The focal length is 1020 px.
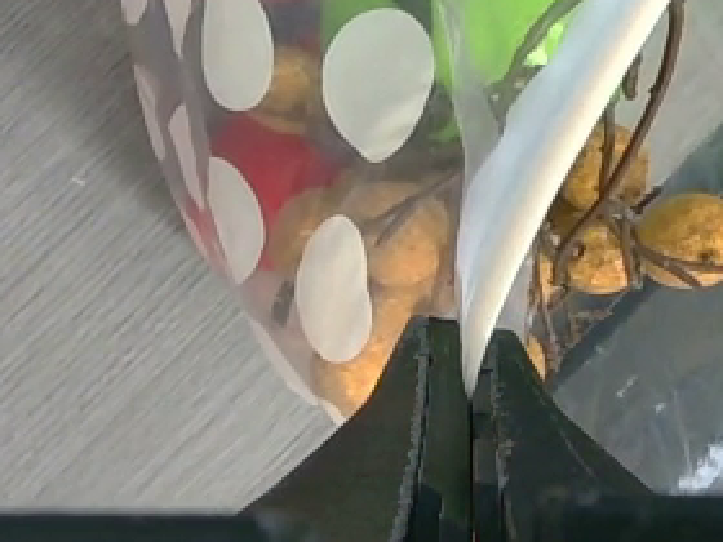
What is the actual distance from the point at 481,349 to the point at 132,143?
23.4 centimetres

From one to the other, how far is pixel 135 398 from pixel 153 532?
1.133 ft

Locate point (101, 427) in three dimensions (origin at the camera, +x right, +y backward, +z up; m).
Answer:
(-0.089, -0.372, -0.054)

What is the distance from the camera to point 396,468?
0.296ft

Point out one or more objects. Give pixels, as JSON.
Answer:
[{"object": "dotted clear zip-top bag", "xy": [215, 42]}]

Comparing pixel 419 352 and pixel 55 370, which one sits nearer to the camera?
pixel 419 352

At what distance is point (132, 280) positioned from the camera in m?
0.353

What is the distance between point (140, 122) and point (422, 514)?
271 millimetres

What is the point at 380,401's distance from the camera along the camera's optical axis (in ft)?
0.357

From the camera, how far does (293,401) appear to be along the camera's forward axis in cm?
39.8

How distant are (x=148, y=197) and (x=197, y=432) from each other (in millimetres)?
95

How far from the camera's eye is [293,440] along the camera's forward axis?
0.405m

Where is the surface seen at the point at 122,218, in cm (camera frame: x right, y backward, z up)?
(-7.7, -34.3, 1.8)

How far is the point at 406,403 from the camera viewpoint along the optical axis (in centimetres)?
10.7

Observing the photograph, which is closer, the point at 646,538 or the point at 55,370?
the point at 646,538

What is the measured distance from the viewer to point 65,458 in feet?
1.218

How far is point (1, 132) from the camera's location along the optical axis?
1.043 feet
